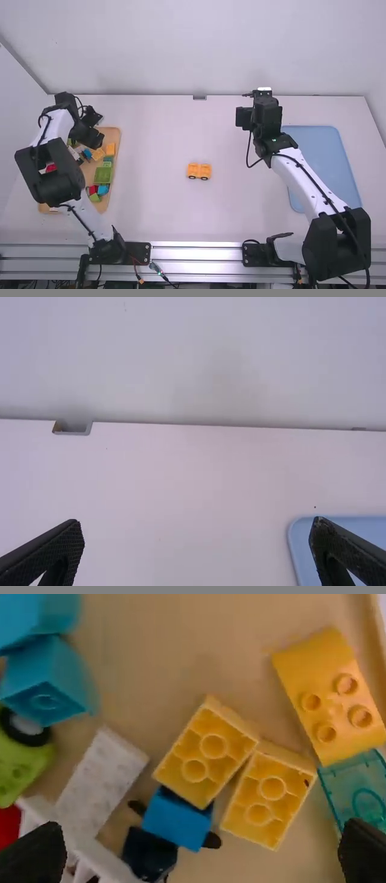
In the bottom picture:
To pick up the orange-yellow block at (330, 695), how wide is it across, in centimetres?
around 3.2 cm
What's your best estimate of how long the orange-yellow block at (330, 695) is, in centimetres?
around 6.0 cm
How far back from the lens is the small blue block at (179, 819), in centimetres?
around 16.2 cm
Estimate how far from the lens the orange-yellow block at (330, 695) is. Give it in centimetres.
around 14.3 cm
